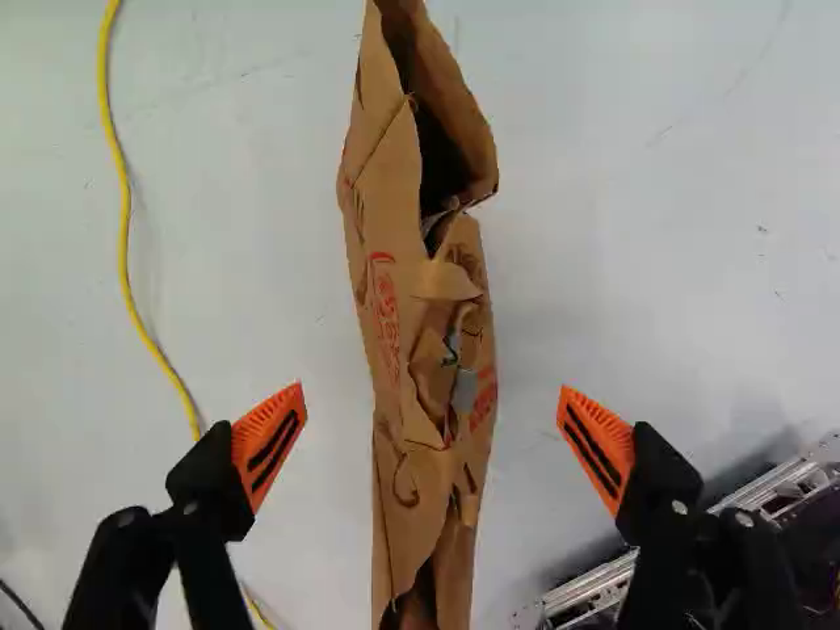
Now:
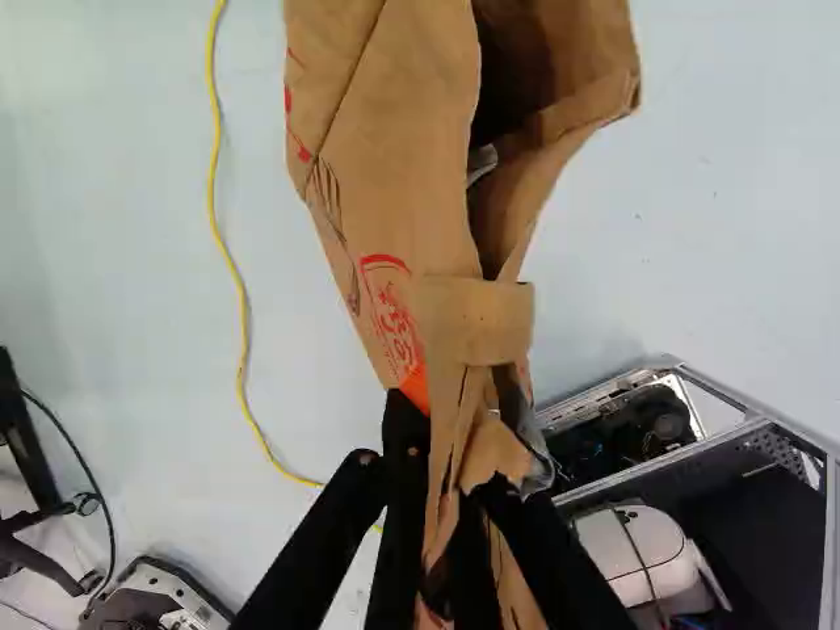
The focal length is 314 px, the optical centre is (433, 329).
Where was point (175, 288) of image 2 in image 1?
[104, 412]
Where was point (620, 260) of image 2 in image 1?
[743, 298]
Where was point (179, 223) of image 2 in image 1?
[95, 326]
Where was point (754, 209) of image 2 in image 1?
out of view
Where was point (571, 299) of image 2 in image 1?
[676, 364]
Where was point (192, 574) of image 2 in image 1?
out of view
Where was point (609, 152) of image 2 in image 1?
[709, 142]
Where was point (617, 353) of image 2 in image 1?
[751, 431]
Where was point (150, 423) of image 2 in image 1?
hidden
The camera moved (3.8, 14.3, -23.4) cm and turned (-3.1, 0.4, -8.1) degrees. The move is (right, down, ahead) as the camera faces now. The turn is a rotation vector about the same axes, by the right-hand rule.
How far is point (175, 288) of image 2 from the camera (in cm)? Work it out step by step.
Match in image 1: (104, 412)
Lens distortion: too large to triangulate
Depth by eye ≈ 80.0 cm
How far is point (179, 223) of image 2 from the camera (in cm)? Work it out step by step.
Match in image 1: (95, 326)
Lens distortion: too large to triangulate
Depth by eye ≈ 76.1 cm
